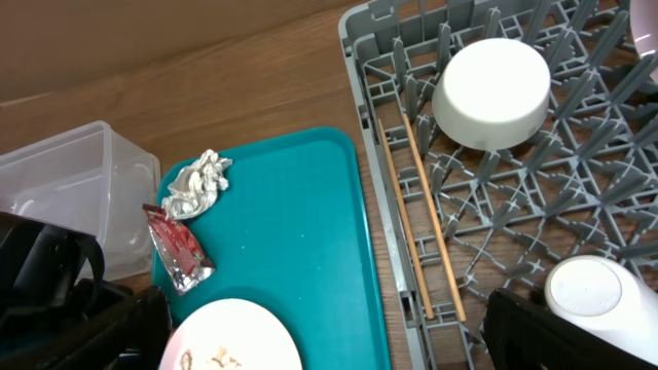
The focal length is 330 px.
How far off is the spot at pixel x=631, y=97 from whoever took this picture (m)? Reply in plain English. The camera is separated from the spot at pixel x=631, y=97 by 0.360 m.
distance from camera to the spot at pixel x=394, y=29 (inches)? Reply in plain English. Measured from the camera, the spot at pixel x=394, y=29 is 16.9 in away.
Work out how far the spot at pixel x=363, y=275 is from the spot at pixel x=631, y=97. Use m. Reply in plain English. The estimated distance from the spot at pixel x=631, y=97 to the spot at pixel x=363, y=275 is 0.354 m.
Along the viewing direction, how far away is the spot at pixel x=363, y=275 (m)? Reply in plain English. From the viewpoint of this photo, the spot at pixel x=363, y=275 is 0.389 m away.
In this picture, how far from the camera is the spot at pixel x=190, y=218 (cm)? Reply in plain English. The depth of the spot at pixel x=190, y=218 is 48.5 cm.
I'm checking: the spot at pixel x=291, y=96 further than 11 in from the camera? yes
